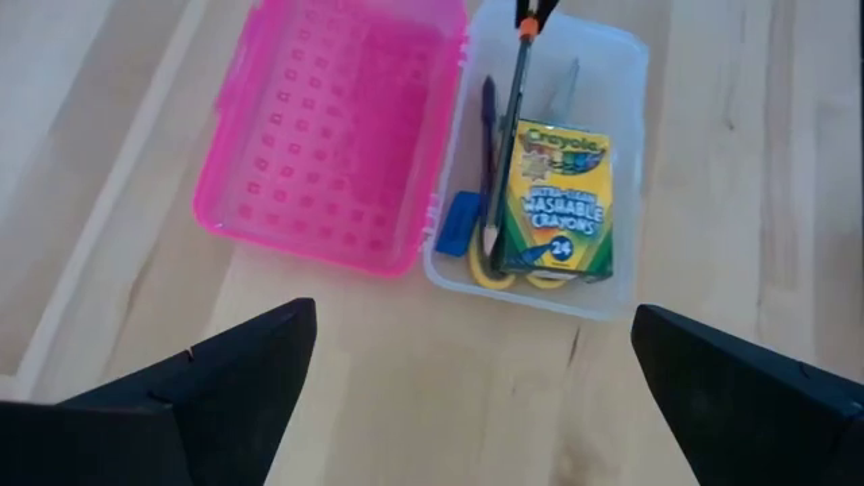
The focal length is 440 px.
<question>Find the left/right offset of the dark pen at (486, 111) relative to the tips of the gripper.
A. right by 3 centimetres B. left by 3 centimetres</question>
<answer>A</answer>
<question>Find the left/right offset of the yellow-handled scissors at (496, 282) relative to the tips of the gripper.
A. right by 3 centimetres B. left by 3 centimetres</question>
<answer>A</answer>
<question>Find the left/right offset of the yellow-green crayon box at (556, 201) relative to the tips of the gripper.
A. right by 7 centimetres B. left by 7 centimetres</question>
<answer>A</answer>
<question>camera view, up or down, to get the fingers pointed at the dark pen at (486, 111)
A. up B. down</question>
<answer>A</answer>
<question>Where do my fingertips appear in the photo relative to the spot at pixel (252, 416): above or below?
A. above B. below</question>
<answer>A</answer>
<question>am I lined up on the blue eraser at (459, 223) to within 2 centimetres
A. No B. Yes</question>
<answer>A</answer>
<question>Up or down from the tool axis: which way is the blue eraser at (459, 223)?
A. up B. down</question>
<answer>B</answer>
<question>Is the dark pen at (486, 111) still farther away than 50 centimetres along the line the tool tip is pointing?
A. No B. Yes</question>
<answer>A</answer>
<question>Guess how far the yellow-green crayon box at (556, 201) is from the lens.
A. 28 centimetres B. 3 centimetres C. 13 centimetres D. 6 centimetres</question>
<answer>A</answer>
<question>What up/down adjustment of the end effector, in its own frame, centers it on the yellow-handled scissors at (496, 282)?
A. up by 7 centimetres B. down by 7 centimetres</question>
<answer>B</answer>
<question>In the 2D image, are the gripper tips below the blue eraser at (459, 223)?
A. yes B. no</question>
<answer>A</answer>
